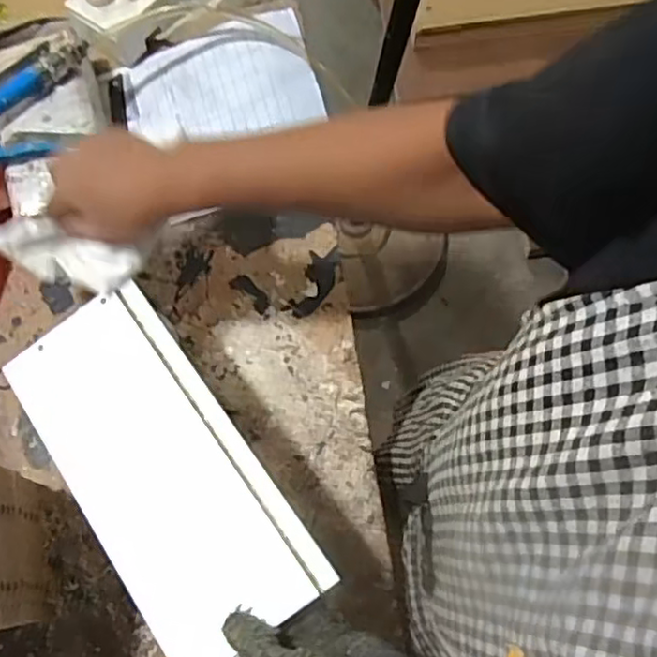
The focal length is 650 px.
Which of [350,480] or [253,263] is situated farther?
[253,263]

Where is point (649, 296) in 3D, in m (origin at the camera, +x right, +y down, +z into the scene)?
(0.111, -0.009, 0.239)

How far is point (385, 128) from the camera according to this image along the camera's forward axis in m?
0.43

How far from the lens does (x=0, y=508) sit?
0.48 meters

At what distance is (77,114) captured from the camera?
661 millimetres

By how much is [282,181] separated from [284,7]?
397mm

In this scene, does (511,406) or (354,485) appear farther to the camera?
(354,485)

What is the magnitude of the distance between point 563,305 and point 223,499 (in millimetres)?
302

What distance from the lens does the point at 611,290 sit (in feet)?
0.84

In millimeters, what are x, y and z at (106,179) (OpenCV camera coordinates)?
(-163, -105, 487)

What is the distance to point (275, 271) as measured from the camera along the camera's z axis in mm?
656

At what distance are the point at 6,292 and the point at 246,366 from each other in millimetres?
266

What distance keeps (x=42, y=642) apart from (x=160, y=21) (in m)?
0.64

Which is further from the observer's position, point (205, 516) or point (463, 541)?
point (205, 516)

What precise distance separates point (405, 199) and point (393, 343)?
105.9 centimetres

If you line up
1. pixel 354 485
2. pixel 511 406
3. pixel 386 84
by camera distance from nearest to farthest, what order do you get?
pixel 511 406 < pixel 354 485 < pixel 386 84

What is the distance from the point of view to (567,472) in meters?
0.25

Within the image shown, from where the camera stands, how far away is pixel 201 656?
417 mm

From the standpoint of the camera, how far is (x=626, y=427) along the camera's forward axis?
0.23 metres

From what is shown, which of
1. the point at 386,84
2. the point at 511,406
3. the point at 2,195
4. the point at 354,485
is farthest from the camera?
the point at 386,84

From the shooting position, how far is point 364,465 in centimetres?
57.5

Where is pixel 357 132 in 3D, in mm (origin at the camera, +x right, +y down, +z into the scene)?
(17, -119, 439)

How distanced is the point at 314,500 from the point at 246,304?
20.5cm
